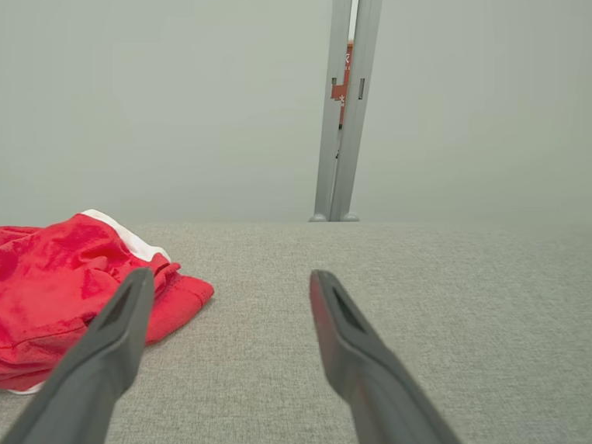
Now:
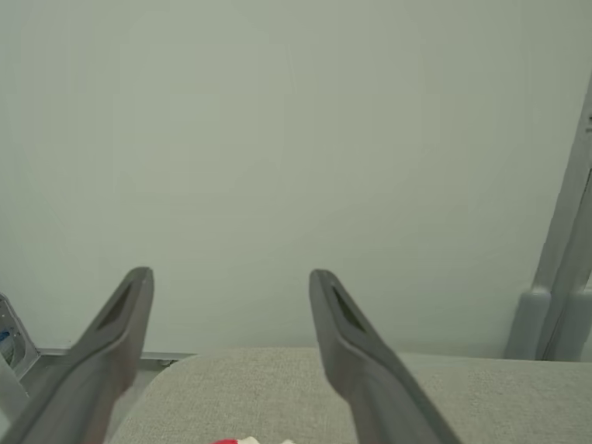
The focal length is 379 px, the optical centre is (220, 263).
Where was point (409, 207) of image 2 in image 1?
[226, 151]
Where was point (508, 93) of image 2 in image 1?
[280, 69]
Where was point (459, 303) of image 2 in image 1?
[268, 229]
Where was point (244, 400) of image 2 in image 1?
hidden
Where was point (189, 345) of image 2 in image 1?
hidden
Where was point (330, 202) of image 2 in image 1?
[171, 145]
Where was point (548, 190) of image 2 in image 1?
[313, 141]
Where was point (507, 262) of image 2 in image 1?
[295, 195]
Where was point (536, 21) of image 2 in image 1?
[292, 21]
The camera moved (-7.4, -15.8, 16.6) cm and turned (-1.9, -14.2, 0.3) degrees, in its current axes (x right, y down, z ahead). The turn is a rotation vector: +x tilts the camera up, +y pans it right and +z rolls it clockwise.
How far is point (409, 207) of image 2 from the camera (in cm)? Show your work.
Match in image 1: (226, 151)
Lens distortion: small
With the camera's turn undone = (226, 151) rotated by (1.9, 14.2, -0.3) degrees = (322, 133)
Shift in x = 322 - 409 = -87 px
Pixels from centre = 322 - 220 = 102 px
Depth = (focal length · move right - pixels from centre · move ahead) / shift = (379 · (-7.4) - 102 · 16.6) / (-87) = (-2804.6 - 1693.2) / (-87) = -4497.8 / (-87) = 51.7 cm
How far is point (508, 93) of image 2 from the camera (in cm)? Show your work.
Match in image 1: (280, 69)
Lens distortion: too large to triangulate
Depth ≈ 42.0 cm
